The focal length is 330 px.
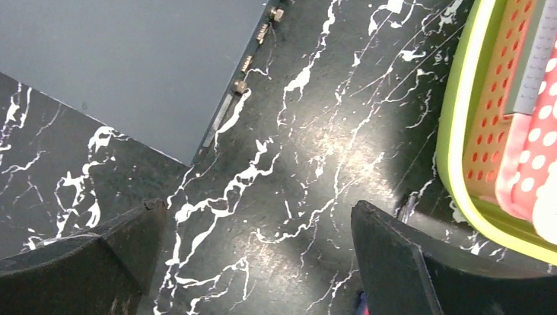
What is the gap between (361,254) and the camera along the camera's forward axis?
0.440 ft

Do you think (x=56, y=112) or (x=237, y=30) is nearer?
(x=237, y=30)

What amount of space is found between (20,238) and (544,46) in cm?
45.5

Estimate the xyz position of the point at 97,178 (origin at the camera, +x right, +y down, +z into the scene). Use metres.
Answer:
(-0.173, 0.020, 0.309)

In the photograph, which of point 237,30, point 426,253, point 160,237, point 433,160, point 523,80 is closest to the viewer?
point 426,253

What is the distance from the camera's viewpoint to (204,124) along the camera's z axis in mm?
260

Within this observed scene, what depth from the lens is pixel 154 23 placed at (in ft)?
0.859

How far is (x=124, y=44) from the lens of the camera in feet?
0.862

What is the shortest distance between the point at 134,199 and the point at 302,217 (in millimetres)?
159

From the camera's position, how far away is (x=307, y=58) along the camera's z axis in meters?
0.302

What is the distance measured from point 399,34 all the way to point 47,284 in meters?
0.312

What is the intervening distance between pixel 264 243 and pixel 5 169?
0.260 meters

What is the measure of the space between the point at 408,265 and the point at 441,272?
0.058 ft

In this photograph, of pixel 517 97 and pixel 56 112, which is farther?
pixel 56 112

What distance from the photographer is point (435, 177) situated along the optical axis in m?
0.299

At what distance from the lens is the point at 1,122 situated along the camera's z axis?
0.311 meters

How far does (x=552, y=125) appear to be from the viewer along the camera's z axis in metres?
0.189

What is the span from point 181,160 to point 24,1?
181mm

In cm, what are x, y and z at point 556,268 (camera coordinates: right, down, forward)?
(25.1, 10.0, 29.6)

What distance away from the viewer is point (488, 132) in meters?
0.230

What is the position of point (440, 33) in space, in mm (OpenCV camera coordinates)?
(145, -110, 298)

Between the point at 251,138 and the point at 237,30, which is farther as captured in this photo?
the point at 251,138

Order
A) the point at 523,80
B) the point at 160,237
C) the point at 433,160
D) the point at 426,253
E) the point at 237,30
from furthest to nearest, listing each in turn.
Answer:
the point at 433,160 > the point at 237,30 > the point at 523,80 > the point at 160,237 > the point at 426,253
